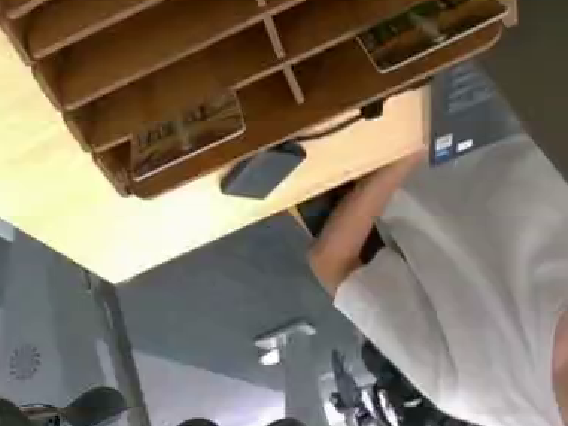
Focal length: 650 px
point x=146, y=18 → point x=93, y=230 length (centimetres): 34
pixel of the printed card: x=187, y=137
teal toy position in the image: no teal toy visible
